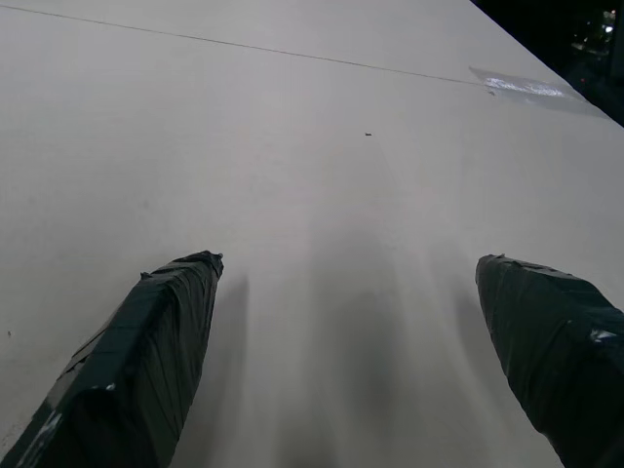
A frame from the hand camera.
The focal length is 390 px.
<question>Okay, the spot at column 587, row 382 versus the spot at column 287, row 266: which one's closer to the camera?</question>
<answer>The spot at column 587, row 382.</answer>
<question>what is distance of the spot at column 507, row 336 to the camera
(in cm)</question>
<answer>Approx. 8.5 cm.</answer>
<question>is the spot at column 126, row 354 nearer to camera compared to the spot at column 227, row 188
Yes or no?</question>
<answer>Yes.</answer>
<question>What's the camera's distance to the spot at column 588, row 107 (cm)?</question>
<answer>Approx. 30.8 cm.</answer>
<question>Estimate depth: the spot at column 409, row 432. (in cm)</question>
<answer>Approx. 10.0 cm.</answer>
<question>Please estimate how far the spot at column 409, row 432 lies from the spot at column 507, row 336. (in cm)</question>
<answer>Approx. 3.7 cm.</answer>
